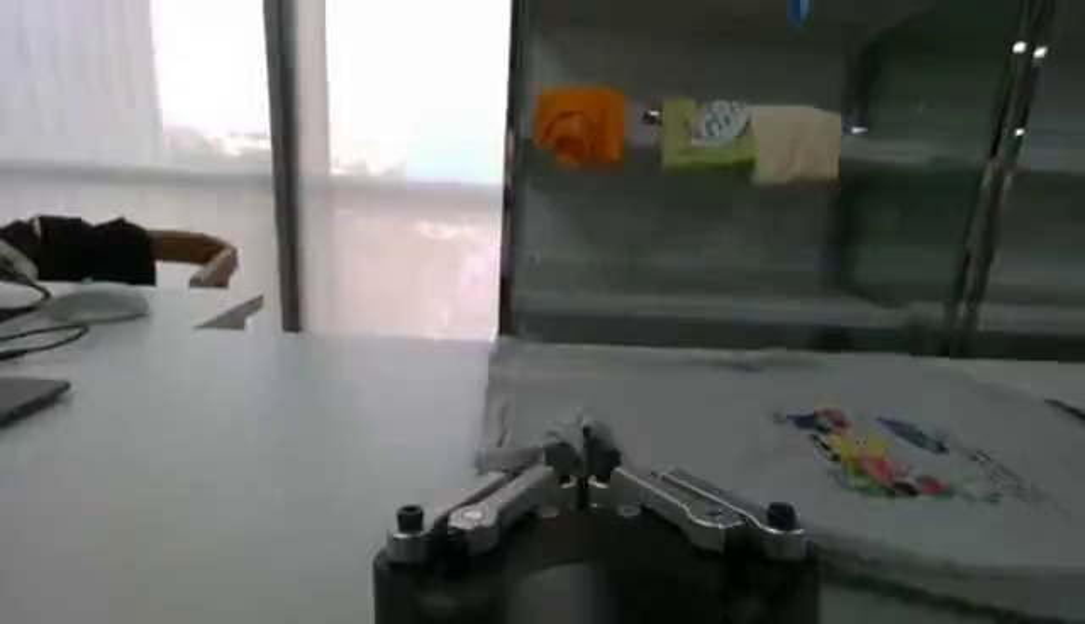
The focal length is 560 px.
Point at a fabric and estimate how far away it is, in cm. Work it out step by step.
Position in the image: (797, 131)
Edges: (755, 144), (840, 144)
Apparent span = 840 - 755 = 85 px
True span: about 18.5 cm
Depth = focal length * true span / apparent span = 560 * 18.5 / 85 = 121.9 cm
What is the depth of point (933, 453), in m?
0.444
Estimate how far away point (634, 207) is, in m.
1.537
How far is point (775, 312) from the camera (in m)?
1.228
